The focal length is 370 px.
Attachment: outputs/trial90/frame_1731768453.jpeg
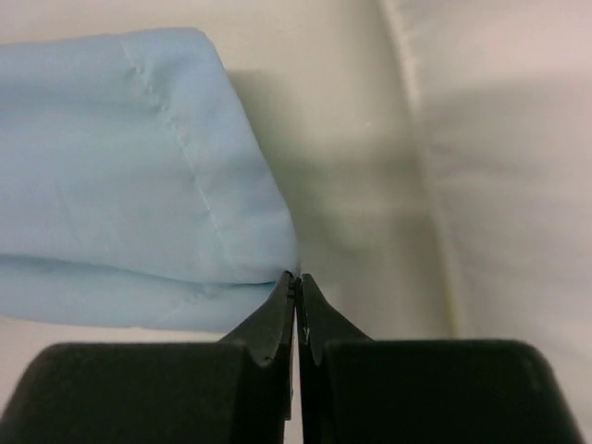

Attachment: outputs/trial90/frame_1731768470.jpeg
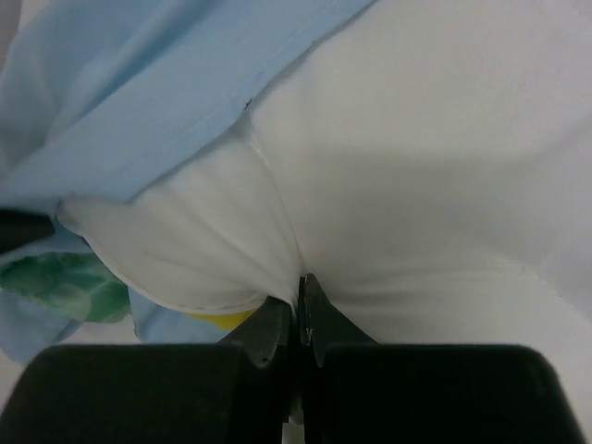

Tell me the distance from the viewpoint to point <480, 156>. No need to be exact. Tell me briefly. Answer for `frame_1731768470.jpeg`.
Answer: 14 centimeters from the camera.
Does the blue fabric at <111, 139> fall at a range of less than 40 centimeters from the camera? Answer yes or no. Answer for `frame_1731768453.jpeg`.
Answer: Yes
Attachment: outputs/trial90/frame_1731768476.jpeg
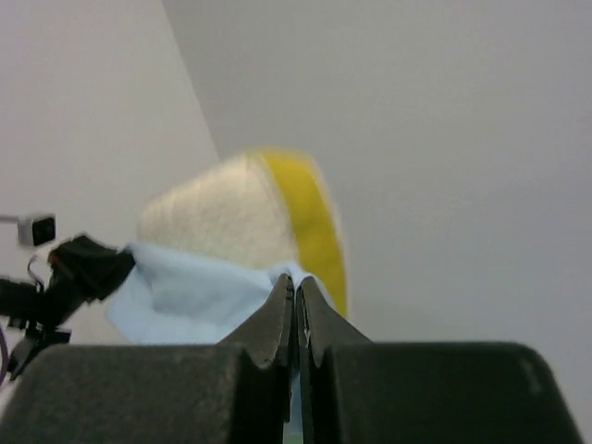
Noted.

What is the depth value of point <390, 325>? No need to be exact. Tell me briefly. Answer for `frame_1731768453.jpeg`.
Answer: Maybe 19 centimeters.
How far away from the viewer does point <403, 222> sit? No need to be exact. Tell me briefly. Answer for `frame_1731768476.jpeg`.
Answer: Maybe 65 centimeters.
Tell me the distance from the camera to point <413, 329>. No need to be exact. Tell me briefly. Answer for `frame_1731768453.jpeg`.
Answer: 19 centimeters from the camera.
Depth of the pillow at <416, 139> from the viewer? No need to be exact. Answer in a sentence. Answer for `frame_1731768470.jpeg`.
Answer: The depth is 14 centimeters.
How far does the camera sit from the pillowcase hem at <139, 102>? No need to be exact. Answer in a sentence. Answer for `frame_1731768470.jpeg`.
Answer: The camera is 16 centimeters from the pillowcase hem at <139, 102>.
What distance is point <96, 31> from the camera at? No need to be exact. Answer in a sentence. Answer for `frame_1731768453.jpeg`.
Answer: It's about 28 centimeters away.
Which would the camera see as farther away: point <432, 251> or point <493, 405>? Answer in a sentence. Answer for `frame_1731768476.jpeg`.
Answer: It's point <432, 251>.
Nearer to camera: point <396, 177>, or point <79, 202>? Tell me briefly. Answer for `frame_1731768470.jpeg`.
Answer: point <396, 177>
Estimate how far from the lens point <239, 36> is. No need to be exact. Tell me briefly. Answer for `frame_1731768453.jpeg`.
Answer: 22 centimeters.
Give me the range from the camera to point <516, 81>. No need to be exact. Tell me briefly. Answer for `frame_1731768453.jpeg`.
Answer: Estimated at 16 centimeters.
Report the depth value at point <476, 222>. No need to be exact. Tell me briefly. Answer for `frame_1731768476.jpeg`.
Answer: Estimated at 55 centimeters.
